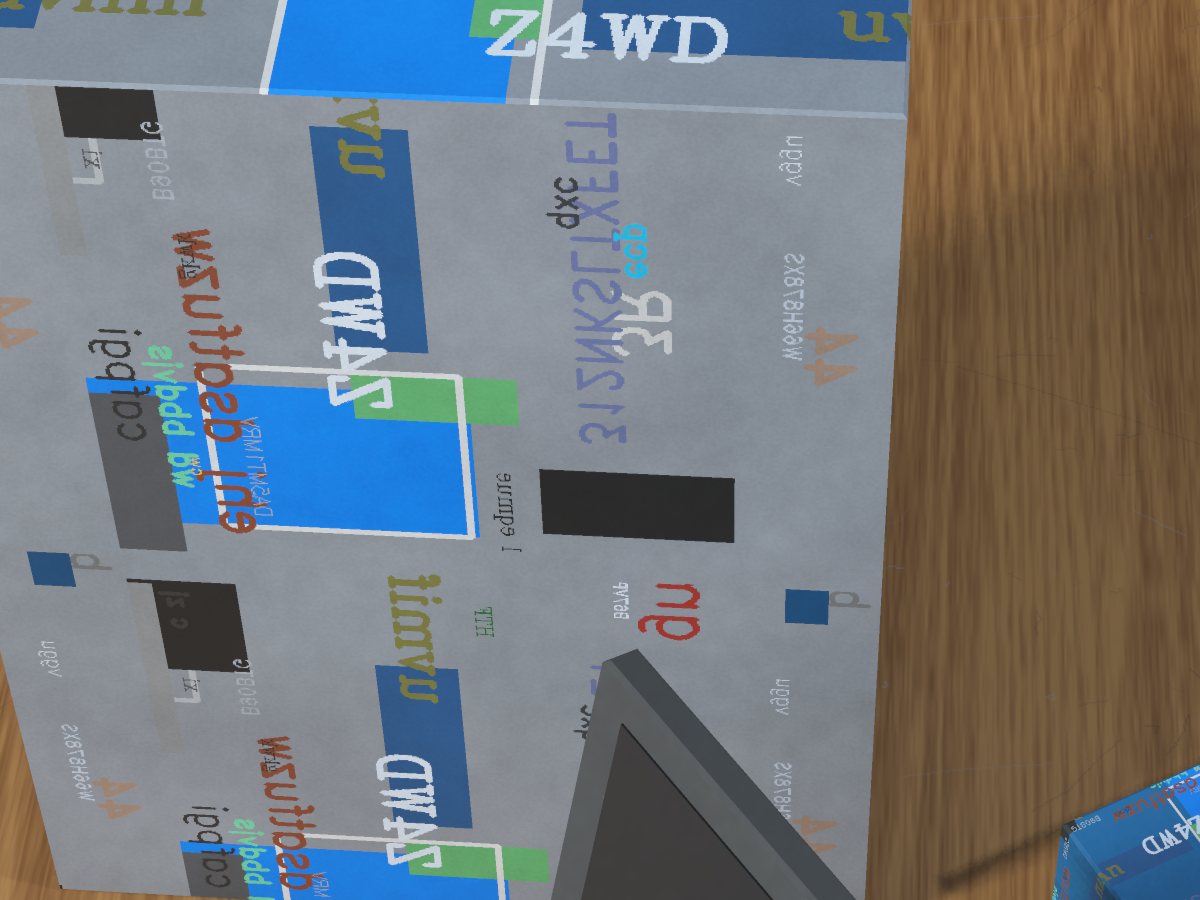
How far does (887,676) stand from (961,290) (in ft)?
0.454

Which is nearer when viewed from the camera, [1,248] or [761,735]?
[1,248]

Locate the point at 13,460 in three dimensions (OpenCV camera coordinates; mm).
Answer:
(-123, 2, 728)

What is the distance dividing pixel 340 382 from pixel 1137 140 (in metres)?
0.384

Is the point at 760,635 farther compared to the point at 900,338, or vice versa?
the point at 900,338

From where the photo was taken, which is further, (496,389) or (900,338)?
(900,338)

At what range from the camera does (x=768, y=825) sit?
0.623 metres

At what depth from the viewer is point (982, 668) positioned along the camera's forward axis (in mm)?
888

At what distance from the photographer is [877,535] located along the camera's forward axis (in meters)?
0.723

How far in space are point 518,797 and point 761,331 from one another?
0.557 ft

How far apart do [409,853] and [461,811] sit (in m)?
0.023

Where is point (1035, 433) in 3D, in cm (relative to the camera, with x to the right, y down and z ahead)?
(11.8, -0.4, 94.0)

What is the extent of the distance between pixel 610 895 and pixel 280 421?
121mm

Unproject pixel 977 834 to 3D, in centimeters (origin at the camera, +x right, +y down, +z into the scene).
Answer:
(9.3, 9.4, 85.4)

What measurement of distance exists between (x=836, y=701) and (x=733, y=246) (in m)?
0.143

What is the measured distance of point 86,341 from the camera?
2.291ft

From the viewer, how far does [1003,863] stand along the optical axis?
0.848m

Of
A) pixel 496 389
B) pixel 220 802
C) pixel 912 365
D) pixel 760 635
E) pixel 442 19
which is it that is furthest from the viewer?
pixel 912 365

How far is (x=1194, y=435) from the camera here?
0.938m

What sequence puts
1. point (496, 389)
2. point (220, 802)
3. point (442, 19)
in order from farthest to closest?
point (220, 802) > point (496, 389) > point (442, 19)

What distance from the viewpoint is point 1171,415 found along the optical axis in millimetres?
943

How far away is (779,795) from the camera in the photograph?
79.5 centimetres

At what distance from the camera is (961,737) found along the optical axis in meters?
0.874
